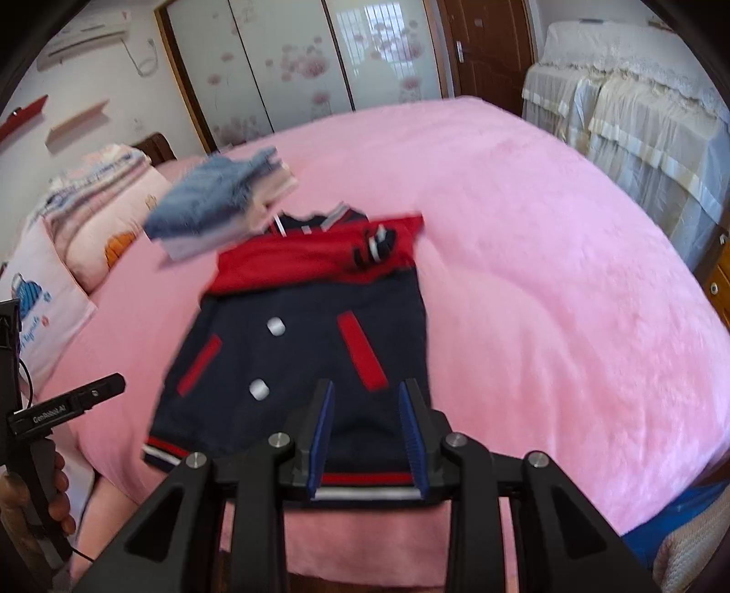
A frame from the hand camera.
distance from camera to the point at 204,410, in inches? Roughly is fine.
9
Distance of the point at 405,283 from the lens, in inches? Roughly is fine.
12
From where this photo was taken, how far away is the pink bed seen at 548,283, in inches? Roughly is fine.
10
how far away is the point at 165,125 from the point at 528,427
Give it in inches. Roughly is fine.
103
